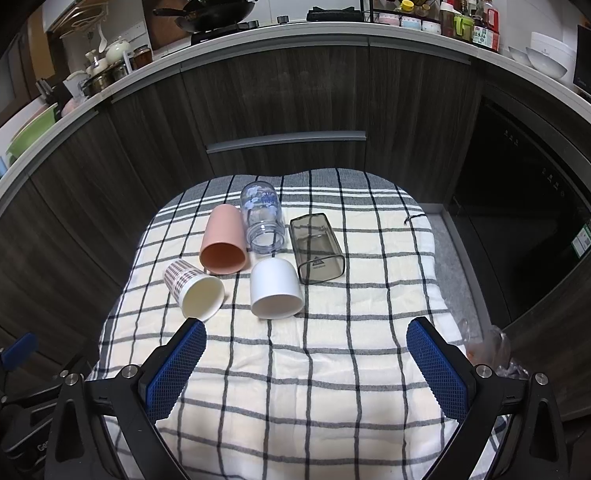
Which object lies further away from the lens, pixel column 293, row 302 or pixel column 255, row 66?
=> pixel column 255, row 66
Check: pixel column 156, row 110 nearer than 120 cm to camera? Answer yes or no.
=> yes
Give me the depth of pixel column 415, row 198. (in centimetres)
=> 98.0
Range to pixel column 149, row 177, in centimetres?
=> 93.9
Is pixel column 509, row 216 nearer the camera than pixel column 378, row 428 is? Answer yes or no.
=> no
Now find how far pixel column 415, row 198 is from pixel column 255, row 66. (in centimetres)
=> 83.9
